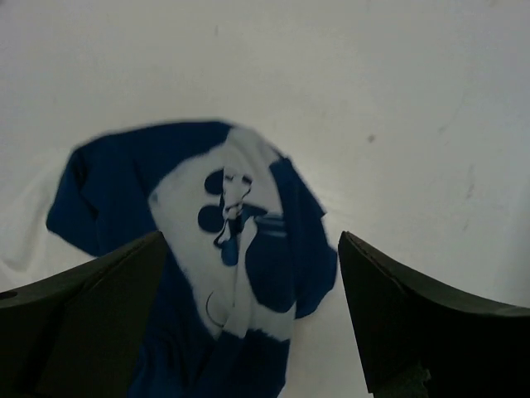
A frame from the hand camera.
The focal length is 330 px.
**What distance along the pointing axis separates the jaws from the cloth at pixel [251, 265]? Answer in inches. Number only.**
1.4

